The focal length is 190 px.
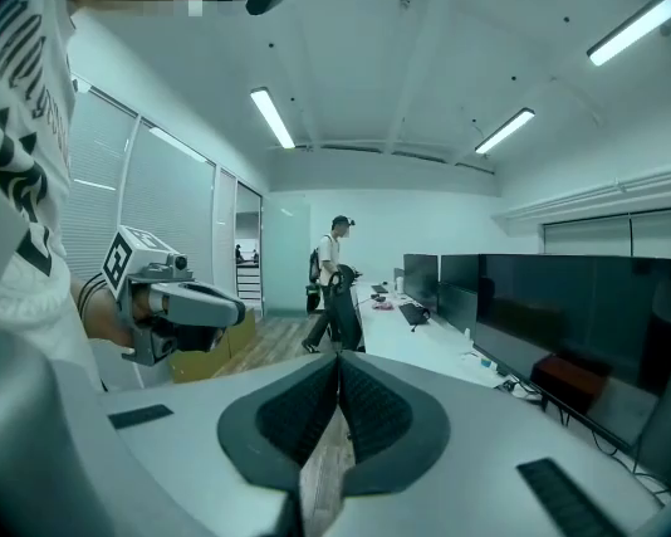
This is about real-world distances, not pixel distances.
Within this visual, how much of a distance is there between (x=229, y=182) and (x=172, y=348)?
9.045 feet

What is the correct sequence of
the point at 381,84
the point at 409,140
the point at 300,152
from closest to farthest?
1. the point at 381,84
2. the point at 409,140
3. the point at 300,152

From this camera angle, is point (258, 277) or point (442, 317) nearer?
point (442, 317)

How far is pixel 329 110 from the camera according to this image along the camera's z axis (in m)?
2.523

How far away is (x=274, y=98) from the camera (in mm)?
2254

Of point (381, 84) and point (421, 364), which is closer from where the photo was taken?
point (421, 364)

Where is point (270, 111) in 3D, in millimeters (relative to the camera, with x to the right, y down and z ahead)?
(-739, -1755, 1682)

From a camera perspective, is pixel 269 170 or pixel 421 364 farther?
pixel 269 170

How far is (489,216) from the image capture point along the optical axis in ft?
10.914

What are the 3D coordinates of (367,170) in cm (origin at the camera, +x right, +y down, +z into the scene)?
(63.0, -193.0, 342.5)

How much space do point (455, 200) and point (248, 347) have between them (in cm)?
447.4

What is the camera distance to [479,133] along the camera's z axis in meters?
2.464

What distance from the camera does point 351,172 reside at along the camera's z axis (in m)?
3.434

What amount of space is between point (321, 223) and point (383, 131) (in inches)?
83.31

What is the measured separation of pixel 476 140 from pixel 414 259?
11.058ft

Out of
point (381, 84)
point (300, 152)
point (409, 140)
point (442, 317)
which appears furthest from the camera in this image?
point (300, 152)

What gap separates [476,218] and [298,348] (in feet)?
13.580

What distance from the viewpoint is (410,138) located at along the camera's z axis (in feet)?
10.025

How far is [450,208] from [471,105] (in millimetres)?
1944

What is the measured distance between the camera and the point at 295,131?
3.123m

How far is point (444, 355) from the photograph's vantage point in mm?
777

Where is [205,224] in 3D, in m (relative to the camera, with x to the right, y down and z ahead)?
(-1.518, -0.498, 1.928)

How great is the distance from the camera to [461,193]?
336.5 cm
